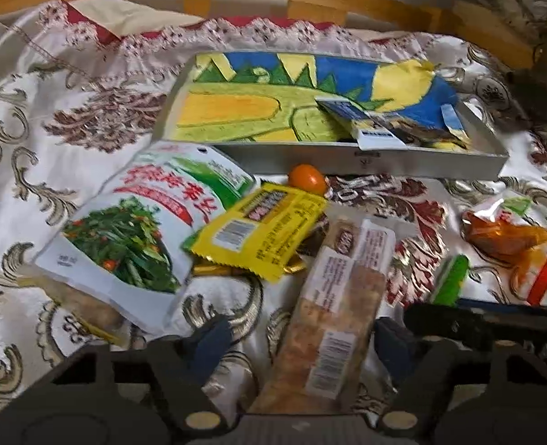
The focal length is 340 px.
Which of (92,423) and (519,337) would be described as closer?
(92,423)

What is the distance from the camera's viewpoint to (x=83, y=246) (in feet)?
0.52

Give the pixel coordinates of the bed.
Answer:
[5, 145]

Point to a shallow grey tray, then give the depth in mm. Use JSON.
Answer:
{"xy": [367, 163], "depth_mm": 286}

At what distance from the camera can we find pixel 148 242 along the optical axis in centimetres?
17.4

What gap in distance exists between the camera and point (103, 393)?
0.204ft

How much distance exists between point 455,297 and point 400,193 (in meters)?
0.10

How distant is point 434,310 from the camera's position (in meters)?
0.15

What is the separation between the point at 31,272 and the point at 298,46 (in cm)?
47.5

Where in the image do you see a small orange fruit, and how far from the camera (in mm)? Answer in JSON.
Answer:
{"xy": [306, 179], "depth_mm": 264}

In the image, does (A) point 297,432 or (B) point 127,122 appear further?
(B) point 127,122

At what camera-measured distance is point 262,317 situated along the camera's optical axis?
0.17 meters

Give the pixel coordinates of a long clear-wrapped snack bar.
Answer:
(335,313)

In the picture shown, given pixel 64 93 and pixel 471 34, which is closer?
pixel 64 93

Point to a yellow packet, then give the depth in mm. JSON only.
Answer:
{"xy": [259, 229], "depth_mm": 194}

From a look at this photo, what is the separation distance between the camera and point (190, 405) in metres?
0.06

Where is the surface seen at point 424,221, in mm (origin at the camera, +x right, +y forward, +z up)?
(116, 241, 2)

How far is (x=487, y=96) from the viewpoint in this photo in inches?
16.14

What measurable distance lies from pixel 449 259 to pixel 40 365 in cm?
27.4

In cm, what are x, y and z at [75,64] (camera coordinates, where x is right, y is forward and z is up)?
(-28.5, 37.8, 22.7)

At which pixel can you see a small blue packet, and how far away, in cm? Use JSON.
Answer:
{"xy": [360, 120], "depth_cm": 31.4}

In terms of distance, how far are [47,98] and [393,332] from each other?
461 mm

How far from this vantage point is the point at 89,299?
0.15 meters
